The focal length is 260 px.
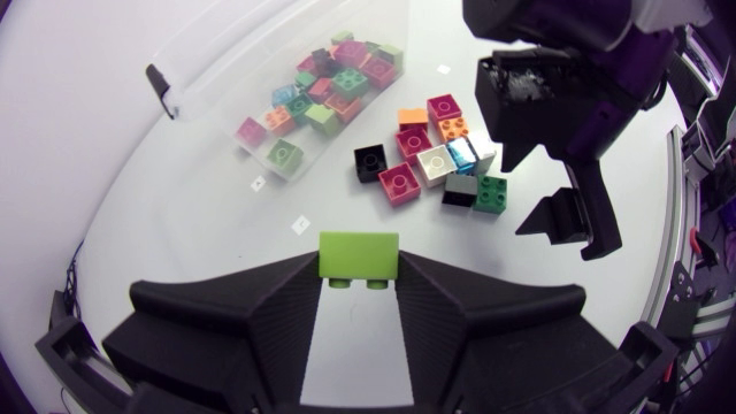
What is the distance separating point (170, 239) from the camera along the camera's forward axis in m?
0.306

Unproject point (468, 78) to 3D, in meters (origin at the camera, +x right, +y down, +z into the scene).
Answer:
(0.154, -0.150, 0.315)

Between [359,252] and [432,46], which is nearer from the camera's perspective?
[359,252]

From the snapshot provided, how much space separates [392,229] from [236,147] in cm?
24.8

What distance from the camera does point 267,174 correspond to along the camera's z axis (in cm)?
31.2

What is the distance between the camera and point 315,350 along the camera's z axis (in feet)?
0.711

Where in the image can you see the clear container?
(206, 67)

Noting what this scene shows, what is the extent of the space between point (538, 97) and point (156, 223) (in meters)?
0.476

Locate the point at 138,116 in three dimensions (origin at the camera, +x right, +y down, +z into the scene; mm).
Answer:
(-486, -158, 413)

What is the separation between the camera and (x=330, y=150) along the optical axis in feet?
1.009

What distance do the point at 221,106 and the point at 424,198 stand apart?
0.670 ft

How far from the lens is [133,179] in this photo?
388mm

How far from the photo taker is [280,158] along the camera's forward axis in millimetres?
250

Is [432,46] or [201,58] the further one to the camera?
[432,46]

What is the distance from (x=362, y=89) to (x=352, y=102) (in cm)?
2.1

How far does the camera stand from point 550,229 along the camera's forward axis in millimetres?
127

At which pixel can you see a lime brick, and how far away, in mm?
[358, 246], 104 mm

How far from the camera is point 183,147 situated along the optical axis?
1.243 feet

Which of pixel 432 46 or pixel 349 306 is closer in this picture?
pixel 349 306
